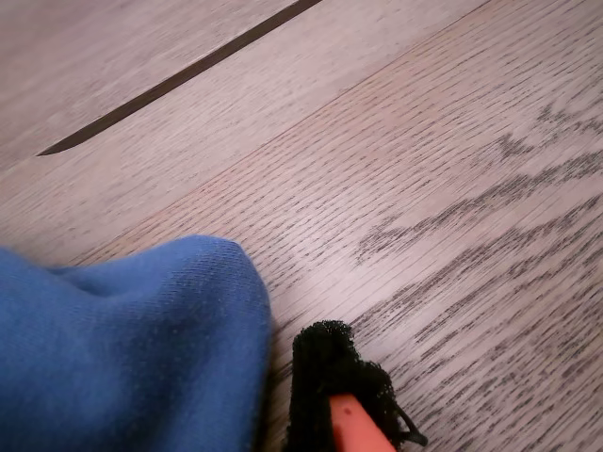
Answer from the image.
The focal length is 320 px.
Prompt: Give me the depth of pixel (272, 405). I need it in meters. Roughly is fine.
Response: 0.09 meters

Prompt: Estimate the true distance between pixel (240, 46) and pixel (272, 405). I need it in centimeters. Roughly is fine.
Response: 17 centimeters

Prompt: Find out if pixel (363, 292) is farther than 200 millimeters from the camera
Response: nope

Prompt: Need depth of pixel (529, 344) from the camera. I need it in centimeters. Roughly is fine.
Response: 8 centimeters

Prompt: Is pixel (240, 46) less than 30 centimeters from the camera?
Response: yep

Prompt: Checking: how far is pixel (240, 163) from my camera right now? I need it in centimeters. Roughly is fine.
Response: 13 centimeters

